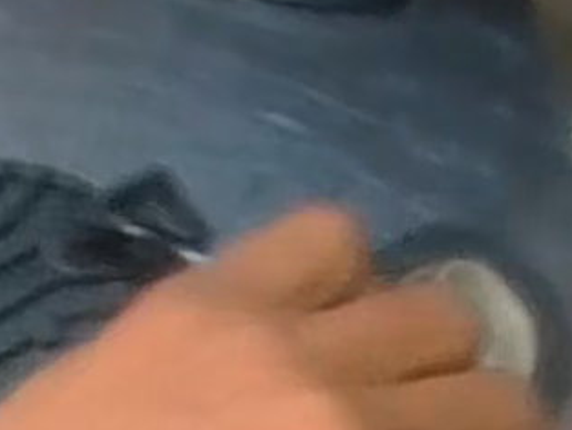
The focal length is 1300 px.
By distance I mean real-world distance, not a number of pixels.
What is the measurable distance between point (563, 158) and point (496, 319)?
6.0 cm

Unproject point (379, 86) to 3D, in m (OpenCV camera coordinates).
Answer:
(0.026, -0.036, 0.372)

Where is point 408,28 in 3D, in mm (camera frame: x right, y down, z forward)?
(36, -55, 385)

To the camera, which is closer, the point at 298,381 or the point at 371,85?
the point at 298,381

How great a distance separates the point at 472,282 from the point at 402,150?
0.045 metres

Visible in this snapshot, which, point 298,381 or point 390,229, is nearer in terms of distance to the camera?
point 298,381

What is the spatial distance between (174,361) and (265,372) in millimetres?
17

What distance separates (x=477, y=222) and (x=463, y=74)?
51 millimetres

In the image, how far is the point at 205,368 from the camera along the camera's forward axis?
22.9cm

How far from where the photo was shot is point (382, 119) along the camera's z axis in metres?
0.366

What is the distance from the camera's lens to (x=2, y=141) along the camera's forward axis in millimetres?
348

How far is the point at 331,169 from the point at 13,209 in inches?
3.71

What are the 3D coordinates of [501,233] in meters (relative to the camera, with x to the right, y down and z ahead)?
(0.056, 0.005, 0.346)

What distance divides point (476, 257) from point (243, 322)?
0.387ft

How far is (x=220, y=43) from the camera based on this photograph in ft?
1.226

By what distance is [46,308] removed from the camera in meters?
0.286

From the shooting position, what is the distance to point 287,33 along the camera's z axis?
1.243 feet

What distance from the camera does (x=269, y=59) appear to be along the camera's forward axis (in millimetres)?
374

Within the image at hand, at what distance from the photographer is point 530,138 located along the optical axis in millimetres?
367

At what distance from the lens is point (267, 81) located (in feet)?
1.213
